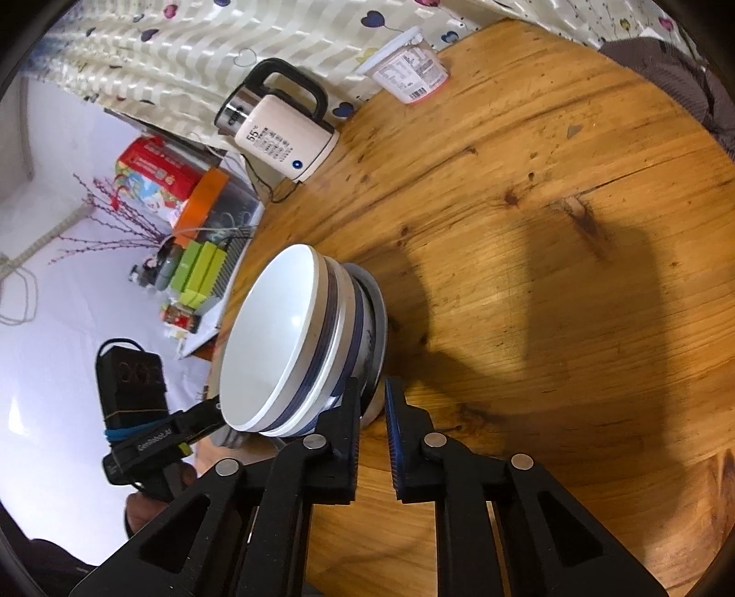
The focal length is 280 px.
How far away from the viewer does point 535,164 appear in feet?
0.470

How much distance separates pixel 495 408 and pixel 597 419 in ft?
0.164

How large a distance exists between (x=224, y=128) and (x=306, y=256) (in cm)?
49.0

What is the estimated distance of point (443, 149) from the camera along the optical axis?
0.223 metres

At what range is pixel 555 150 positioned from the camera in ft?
0.438

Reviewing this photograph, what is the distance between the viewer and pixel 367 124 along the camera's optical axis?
413mm

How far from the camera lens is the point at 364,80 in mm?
455

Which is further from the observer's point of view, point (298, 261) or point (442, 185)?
point (442, 185)

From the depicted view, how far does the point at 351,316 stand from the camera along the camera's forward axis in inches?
5.00

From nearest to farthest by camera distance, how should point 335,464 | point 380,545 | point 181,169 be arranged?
1. point 335,464
2. point 380,545
3. point 181,169

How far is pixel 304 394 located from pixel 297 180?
0.530 m

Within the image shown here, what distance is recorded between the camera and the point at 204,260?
26.72 inches

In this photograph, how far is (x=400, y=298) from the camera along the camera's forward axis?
192 mm

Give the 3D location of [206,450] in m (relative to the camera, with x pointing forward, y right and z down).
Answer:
(0.390, -0.279, 0.241)

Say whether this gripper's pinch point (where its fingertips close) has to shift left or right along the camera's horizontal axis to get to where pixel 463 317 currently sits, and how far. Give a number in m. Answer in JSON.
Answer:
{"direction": "right", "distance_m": 0.052}

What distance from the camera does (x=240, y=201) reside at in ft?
2.661

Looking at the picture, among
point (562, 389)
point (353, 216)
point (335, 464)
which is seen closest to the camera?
point (335, 464)

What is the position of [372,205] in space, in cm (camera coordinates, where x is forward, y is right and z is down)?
(27.4, 0.5, -10.9)

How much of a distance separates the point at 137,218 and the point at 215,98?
667mm

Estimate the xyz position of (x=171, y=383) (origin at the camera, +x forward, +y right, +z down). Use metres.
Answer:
(1.064, -0.916, 0.335)

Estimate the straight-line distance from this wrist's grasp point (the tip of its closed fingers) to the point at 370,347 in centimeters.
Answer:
2.0

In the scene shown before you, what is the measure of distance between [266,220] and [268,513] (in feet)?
2.219

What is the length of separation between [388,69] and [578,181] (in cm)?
29.0

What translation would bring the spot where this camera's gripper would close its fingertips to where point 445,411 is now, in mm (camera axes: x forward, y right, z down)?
(6, 39, 15)

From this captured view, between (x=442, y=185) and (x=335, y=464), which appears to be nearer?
(x=335, y=464)

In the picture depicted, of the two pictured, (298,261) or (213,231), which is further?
(213,231)

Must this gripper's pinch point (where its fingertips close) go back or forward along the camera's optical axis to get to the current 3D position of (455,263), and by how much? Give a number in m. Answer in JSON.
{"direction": "forward", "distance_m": 0.039}
